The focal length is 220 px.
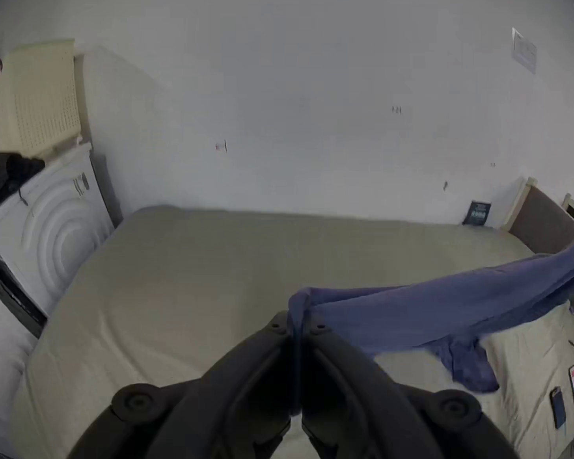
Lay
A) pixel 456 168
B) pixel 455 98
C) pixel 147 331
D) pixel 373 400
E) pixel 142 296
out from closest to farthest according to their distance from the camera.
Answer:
pixel 373 400
pixel 147 331
pixel 142 296
pixel 455 98
pixel 456 168

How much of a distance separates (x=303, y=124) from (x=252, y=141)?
196 millimetres

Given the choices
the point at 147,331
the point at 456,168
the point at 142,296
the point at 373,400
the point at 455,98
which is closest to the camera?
the point at 373,400

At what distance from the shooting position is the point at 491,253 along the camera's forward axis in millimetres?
716

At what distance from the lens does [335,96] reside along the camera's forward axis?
66.2cm

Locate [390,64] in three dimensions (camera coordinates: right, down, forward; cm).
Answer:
(34.8, -56.7, 56.9)

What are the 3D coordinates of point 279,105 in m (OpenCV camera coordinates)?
(-0.031, -0.426, 0.691)

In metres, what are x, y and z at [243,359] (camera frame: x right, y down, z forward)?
(-0.016, 0.048, 0.072)

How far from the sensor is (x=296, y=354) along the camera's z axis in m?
0.09

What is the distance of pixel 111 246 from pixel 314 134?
854 millimetres

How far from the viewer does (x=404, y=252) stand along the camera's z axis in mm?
730

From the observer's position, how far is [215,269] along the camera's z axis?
0.64 meters

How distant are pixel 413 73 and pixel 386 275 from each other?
714 mm

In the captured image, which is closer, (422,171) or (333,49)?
(333,49)

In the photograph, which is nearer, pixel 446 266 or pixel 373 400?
pixel 373 400

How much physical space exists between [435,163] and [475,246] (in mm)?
423

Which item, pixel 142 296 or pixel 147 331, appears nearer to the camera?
pixel 147 331

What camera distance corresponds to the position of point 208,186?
88.7 cm

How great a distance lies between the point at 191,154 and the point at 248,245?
1.420 feet

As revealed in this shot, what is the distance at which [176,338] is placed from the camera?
0.44m

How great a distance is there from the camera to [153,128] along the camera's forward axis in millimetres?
737

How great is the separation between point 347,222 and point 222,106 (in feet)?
2.15

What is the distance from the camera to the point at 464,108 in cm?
61.6
